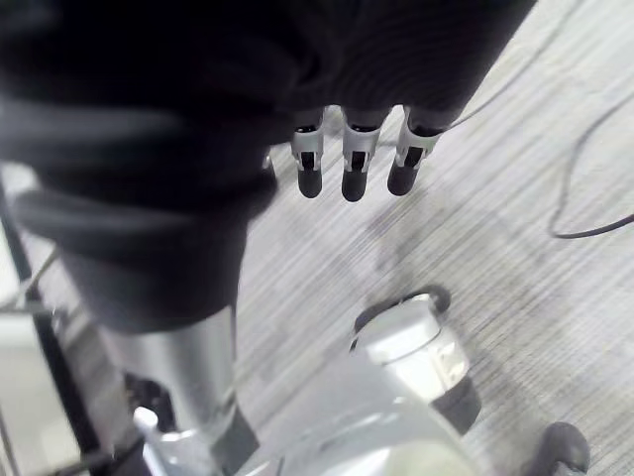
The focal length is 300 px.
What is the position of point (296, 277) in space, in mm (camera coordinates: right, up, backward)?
(-29, -61, -664)

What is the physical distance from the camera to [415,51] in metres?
0.071

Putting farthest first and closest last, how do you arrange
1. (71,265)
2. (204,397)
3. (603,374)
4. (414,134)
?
(603,374) → (414,134) → (204,397) → (71,265)

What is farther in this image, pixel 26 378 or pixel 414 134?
pixel 26 378

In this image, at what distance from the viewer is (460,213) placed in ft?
1.981

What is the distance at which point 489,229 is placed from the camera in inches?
22.90

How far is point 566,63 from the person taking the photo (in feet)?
1.925

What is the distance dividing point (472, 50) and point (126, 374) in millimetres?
128

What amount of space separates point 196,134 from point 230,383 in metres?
0.090

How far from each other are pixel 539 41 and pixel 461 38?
0.798 metres

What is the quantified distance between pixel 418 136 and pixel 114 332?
15.8 cm

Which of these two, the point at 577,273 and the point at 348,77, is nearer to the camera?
the point at 348,77

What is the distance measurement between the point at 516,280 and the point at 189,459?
0.595 meters

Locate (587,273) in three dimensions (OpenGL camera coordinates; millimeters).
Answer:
(480, -40, -514)

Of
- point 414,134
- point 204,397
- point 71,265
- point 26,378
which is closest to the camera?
point 71,265

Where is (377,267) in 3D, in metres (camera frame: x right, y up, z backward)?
(0.142, -0.036, -0.621)

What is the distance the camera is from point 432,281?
0.591 meters

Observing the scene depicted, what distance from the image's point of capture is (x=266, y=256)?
0.698 meters

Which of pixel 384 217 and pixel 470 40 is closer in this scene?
pixel 470 40

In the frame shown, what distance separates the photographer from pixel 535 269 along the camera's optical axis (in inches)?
21.32

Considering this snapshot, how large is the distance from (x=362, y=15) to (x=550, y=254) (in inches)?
25.16

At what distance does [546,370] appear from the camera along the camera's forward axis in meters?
0.503

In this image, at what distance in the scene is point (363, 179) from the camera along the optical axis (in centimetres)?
16.7
